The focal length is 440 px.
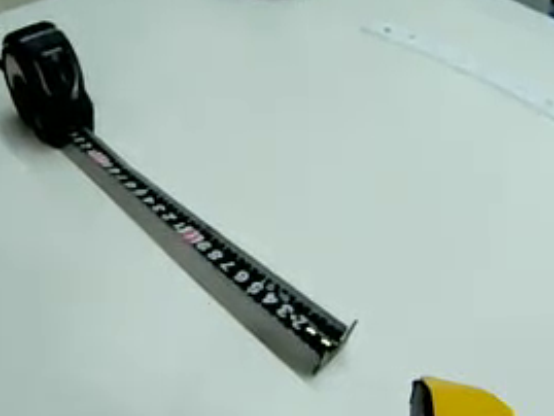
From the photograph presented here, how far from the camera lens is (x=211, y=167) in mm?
285

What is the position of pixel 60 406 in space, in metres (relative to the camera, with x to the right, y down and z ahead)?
(-0.091, 0.092, 0.164)

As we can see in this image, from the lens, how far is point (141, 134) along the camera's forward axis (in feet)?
0.99

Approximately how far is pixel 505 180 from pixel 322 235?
169mm

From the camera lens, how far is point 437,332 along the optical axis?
0.711 feet

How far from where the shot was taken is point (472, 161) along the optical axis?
1.059 feet

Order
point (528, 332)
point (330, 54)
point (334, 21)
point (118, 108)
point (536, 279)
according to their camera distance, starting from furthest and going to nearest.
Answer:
point (334, 21) → point (330, 54) → point (118, 108) → point (536, 279) → point (528, 332)

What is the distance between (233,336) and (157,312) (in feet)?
0.13

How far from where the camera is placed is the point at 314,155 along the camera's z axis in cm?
30.6

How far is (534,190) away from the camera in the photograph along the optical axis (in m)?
0.31

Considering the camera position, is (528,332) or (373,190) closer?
(528,332)

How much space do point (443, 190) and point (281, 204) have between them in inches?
4.72

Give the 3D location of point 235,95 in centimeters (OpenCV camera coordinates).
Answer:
(-3.3, -9.3, 35.3)

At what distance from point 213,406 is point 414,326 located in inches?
4.33

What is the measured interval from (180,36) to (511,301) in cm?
39.6

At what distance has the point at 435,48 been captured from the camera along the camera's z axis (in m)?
0.47

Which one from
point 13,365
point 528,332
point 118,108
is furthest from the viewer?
point 118,108

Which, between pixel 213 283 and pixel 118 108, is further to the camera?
pixel 118 108

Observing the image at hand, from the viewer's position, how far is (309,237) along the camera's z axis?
253 millimetres

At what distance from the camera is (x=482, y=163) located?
1.060 feet

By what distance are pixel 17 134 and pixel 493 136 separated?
15.78 inches

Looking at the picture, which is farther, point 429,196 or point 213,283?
point 429,196

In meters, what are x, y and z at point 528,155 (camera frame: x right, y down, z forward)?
(0.226, -0.039, 0.340)
